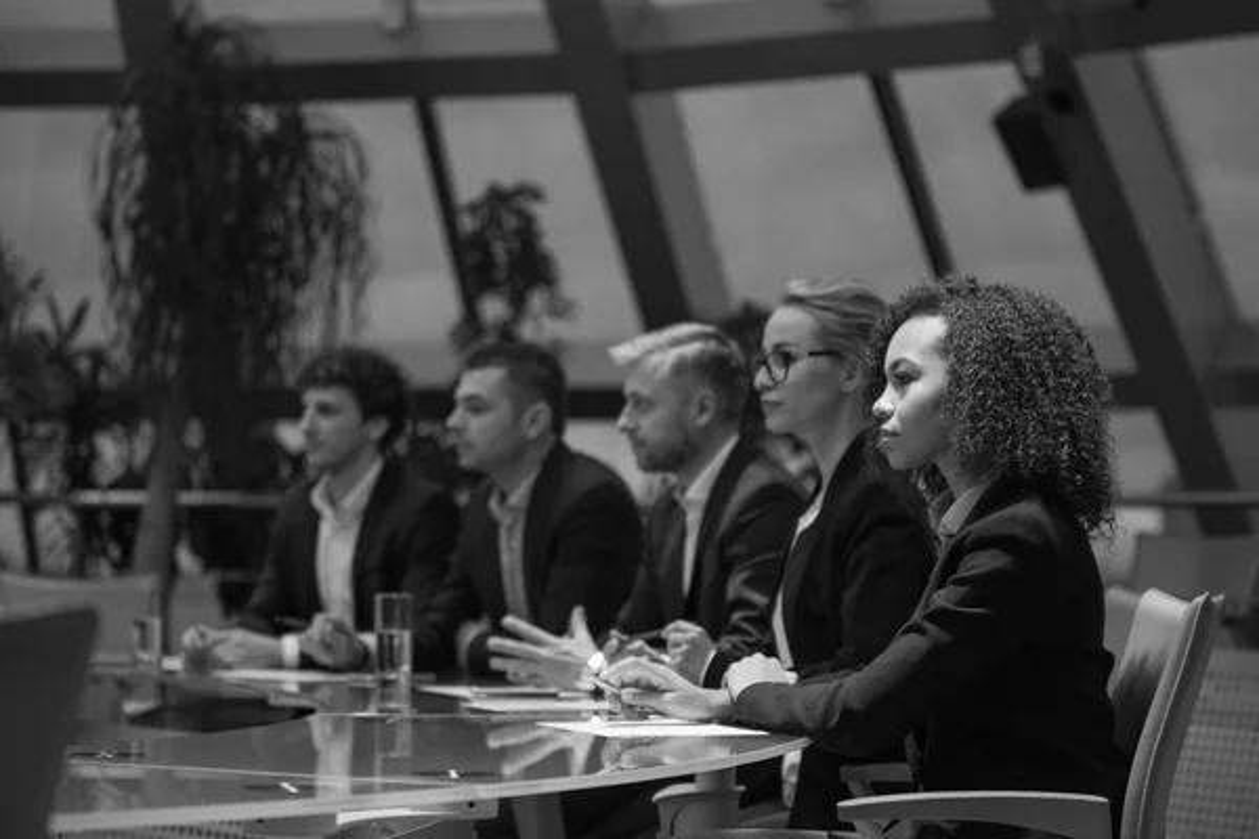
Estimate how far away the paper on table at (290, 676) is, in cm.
596.1
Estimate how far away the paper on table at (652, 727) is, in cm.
427.4
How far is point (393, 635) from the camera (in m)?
5.55
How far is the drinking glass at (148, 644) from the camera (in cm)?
613.1
